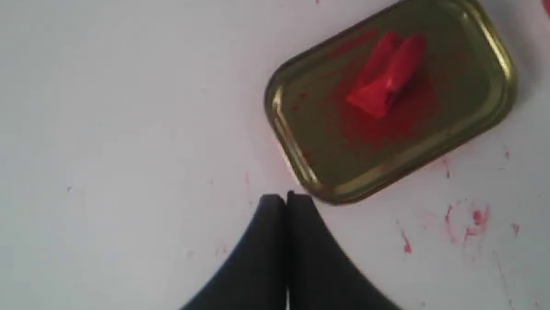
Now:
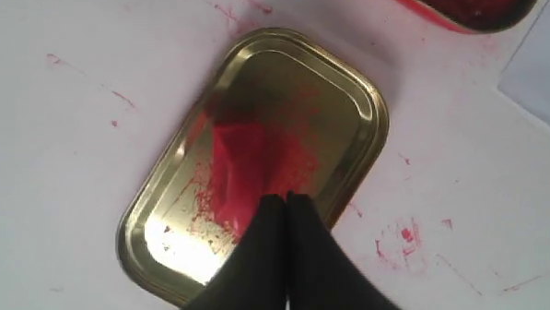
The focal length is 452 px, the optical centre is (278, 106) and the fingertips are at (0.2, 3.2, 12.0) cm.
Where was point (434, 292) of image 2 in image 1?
[475, 285]
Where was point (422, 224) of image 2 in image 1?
[493, 216]
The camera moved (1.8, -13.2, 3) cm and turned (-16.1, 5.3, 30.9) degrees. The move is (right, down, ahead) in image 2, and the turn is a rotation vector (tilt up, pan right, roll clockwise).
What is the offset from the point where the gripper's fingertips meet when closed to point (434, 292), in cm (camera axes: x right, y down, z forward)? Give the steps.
Same point in image 1: (475, 285)
Lens distortion: small
Corrected for the turn = (475, 285) rotated by (16.1, -5.3, -30.9) degrees = (449, 47)
Disparity in y = 47 - 292 = -245 px
Pixels from centre = 47 - 106 = -59 px
Depth = (focal length * move down - pixels from centre * move ahead) / disparity = (452 * (-13.2) - (-59) * 3) / (-245) = (-5966.4 - (-177)) / (-245) = -5789.4 / (-245) = 23.6 cm
Right of the camera: about 8.0 cm
Down from the camera: about 9.6 cm
From the fingertips = (right, down, depth) - fingertips = (8.0, 9.6, 23.6) - (0.2, 3.2, 12.0) = (7.8, 6.4, 11.6) cm
Between the fingers? no
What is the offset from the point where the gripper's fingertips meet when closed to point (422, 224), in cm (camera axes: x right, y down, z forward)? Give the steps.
Same point in image 1: (493, 216)
Lens distortion: small
Corrected for the turn = (493, 216) rotated by (16.1, -5.3, -30.9) degrees = (438, -19)
Disparity in y = -19 - 224 = -243 px
Pixels from centre = -19 - 106 = -125 px
Depth = (focal length * move down - pixels from centre * move ahead) / disparity = (452 * (-13.2) - (-125) * 3) / (-243) = (-5966.4 - (-375)) / (-243) = -5591.4 / (-243) = 23.0 cm
Right of the camera = (x - centre x) * depth / focal length = (422 - 278) * 23.0 / 452 = 7.3 cm
Down from the camera = (y - centre y) * depth / focal length = (224 - 106) * 23.0 / 452 = 6.0 cm
From the fingertips = (right, down, depth) - fingertips = (7.3, 6.0, 23.0) - (0.2, 3.2, 12.0) = (7.1, 2.8, 11.0) cm
Between the fingers? no
